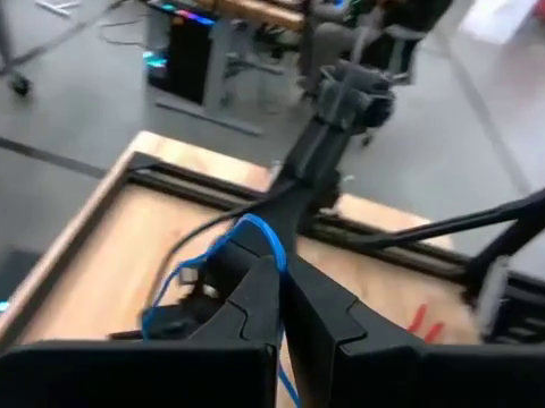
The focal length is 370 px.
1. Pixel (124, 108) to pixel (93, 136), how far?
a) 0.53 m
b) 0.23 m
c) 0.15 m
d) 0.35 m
d)
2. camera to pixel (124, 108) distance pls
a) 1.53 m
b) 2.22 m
b)
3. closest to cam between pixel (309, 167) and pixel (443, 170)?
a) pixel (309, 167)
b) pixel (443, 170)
a)
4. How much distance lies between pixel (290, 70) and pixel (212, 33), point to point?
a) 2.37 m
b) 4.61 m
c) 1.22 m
c)
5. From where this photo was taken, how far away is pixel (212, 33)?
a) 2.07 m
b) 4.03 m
a)
